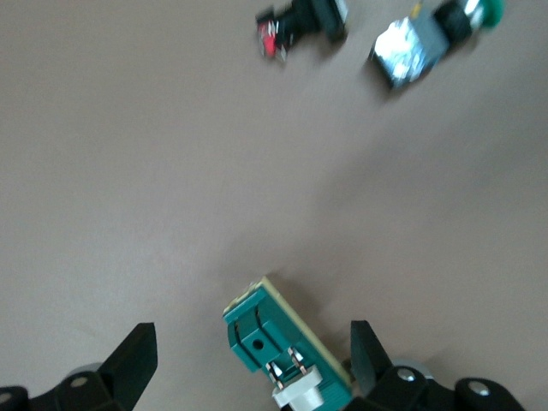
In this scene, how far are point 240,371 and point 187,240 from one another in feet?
0.43

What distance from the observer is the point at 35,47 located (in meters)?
0.28

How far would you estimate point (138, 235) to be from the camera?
29.7 cm

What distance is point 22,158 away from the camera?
29.8 centimetres

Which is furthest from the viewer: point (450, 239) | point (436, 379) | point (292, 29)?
point (436, 379)

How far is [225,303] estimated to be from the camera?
297mm

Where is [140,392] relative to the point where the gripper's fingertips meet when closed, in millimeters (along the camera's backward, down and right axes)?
(32, 15, -44)

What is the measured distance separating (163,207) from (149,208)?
0.01m

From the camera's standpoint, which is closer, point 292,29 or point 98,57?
point 292,29

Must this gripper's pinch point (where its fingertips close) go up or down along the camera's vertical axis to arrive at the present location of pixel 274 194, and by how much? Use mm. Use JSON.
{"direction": "up", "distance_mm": 70}

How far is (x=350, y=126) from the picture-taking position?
0.26 m

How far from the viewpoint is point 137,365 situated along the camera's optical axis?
12.8cm

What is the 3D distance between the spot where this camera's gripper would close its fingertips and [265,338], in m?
0.09

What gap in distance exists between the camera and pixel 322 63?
255 millimetres

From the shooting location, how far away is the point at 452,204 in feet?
0.86

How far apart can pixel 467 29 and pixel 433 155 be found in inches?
3.42

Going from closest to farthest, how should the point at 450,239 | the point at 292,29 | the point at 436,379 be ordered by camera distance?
the point at 292,29, the point at 450,239, the point at 436,379

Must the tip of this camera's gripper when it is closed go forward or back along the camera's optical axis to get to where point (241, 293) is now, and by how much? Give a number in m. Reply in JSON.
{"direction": "forward", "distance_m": 0.130}

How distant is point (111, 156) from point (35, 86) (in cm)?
9.1

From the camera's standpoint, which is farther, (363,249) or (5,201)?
(5,201)

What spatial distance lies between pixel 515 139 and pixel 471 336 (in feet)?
0.53

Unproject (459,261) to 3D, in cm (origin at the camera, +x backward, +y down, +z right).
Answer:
(-26.7, 4.4, 14.9)

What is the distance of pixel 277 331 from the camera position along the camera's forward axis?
0.25 metres

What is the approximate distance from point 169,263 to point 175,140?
0.11 m

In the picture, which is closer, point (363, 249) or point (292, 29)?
point (292, 29)

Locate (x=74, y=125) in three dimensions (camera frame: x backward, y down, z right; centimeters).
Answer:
(-28.9, -7.2, -17.8)

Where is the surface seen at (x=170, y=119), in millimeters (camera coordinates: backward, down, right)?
(-278, -74, -88)
